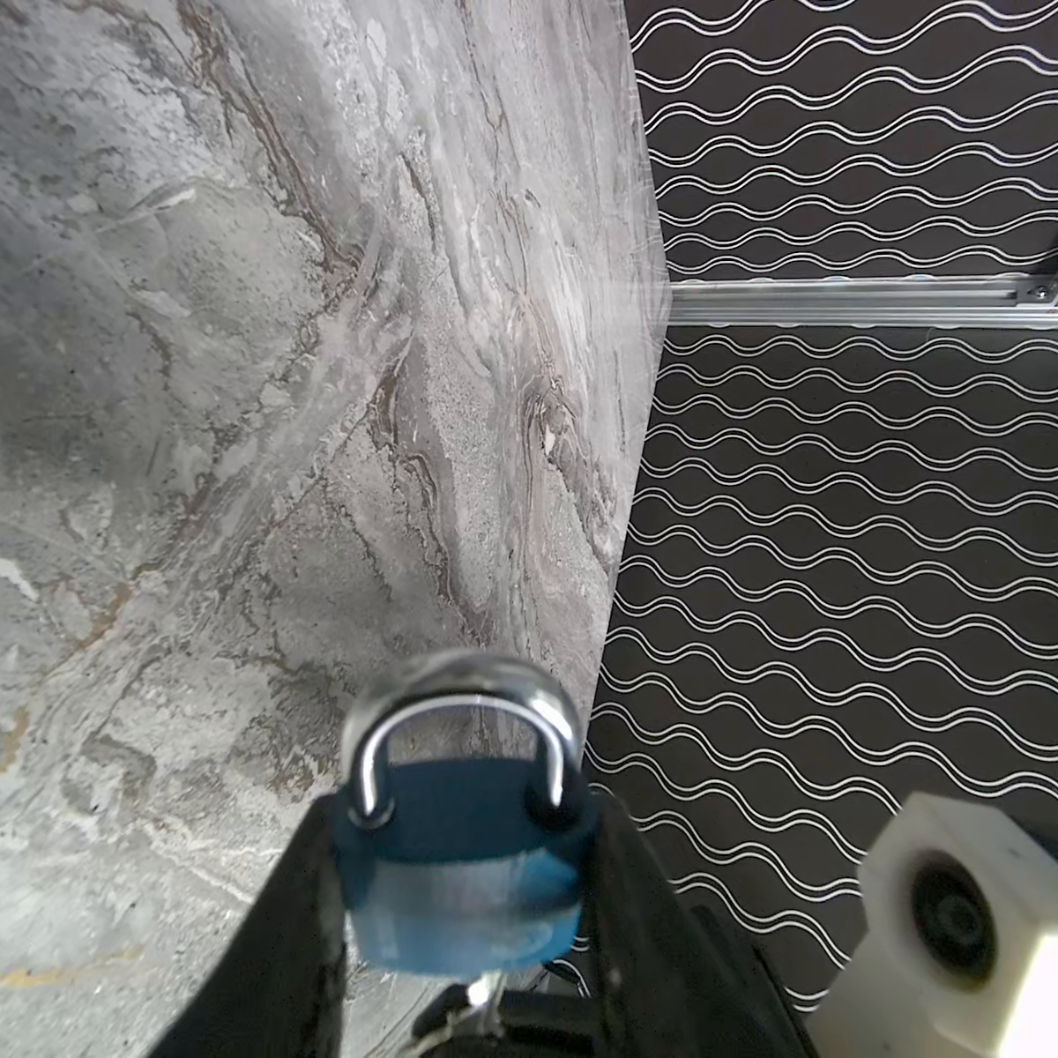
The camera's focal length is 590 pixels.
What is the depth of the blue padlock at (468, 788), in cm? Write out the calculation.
True size ≈ 4.3 cm
Edges: (448, 975), (484, 654)
Apparent size = √((484 - 448)² + (975 - 654)²) = 323 px
Depth = focal length × true size / apparent size = 590 × 4.3 / 323 = 7.9 cm
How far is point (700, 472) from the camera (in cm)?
71.6
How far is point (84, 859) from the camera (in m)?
0.152
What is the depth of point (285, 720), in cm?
21.3
